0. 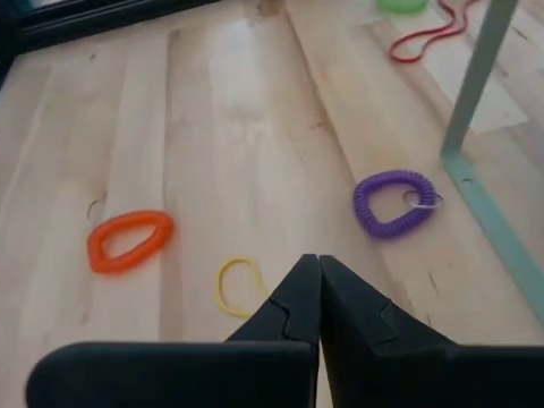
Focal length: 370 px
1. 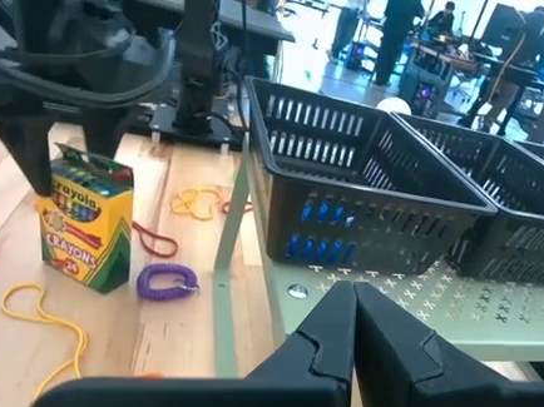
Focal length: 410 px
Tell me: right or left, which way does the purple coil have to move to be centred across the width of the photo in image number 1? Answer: right
